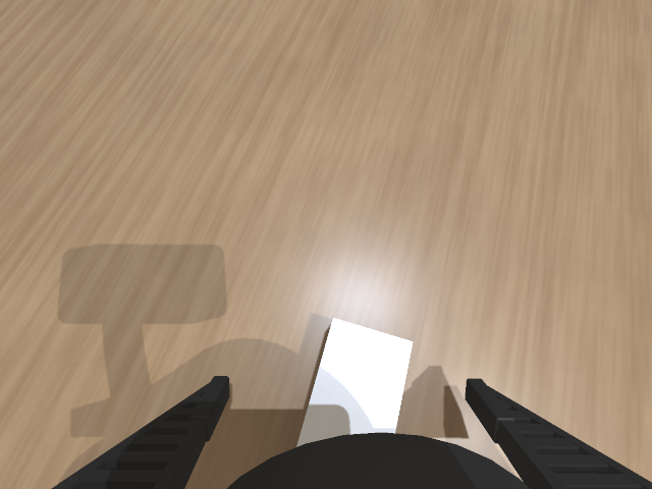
The left/right gap between the gripper fingers and the block measures 0.3 centimetres right.
Lining up the fingers on the point at [62, 252] means moving them 13.9 centimetres left and 4.6 centimetres up.
From the end effector fingertips to the point at [594, 72] it is 24.8 centimetres.
From the fingertips, the distance to the point at [594, 186] comes to 17.4 centimetres.
Ignoring sideways offset, the point at [62, 252] is ahead of the fingertips along the gripper's pointing direction by 4.3 centimetres.
